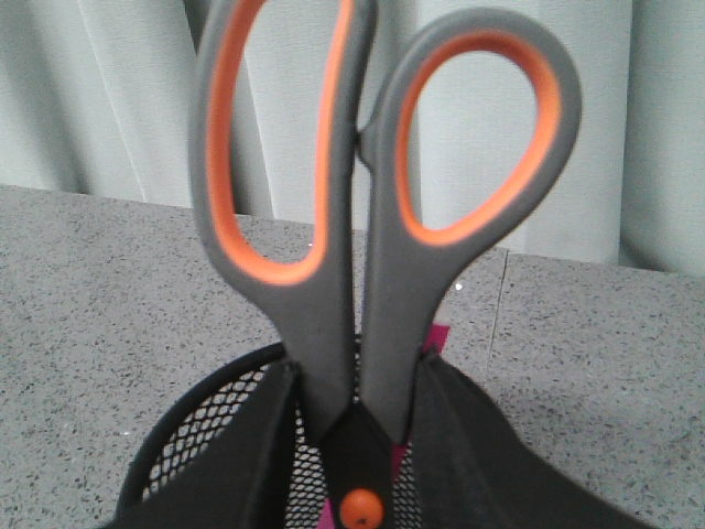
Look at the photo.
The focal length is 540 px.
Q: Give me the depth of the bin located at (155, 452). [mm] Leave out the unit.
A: 123
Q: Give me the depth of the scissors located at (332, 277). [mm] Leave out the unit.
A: 98
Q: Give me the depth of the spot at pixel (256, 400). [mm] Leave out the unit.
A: 94
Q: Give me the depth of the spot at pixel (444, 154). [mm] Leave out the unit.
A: 347
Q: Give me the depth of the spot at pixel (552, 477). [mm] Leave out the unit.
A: 70
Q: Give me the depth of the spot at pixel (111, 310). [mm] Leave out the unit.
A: 320
